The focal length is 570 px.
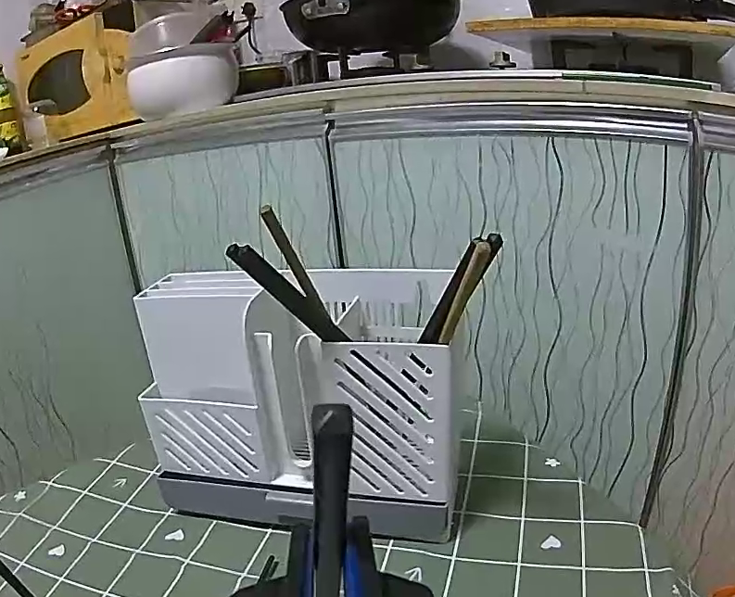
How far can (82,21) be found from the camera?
3.526 feet

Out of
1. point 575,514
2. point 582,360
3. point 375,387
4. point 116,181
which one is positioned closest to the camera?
point 375,387

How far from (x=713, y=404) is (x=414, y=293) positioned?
1.377 feet

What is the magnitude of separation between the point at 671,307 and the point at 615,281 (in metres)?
0.071

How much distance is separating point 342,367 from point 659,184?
41.9 centimetres

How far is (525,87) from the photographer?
1.932 ft

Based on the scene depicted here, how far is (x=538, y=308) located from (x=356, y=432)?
0.373 meters

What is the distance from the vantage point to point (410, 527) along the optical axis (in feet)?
1.267

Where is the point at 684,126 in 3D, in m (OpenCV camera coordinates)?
(0.331, -0.194, 0.515)

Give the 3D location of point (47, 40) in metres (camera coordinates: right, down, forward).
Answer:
(-0.750, -0.676, 1.141)

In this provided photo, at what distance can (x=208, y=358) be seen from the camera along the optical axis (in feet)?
1.333

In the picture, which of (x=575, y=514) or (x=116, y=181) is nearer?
(x=575, y=514)

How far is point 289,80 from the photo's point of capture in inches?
43.09

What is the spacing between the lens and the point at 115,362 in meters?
0.985

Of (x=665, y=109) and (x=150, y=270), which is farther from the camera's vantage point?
(x=150, y=270)

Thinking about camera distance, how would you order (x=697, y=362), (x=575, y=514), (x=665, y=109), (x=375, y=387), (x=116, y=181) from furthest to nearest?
(x=116, y=181) → (x=697, y=362) → (x=665, y=109) → (x=575, y=514) → (x=375, y=387)

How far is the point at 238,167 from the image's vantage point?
811mm

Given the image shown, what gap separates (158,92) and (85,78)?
0.438 m

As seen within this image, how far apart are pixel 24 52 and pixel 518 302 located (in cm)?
134.4

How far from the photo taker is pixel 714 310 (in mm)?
544

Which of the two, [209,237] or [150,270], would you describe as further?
[150,270]

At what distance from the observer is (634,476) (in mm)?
663

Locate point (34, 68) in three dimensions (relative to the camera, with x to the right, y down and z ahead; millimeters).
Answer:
(-809, -626, 1184)
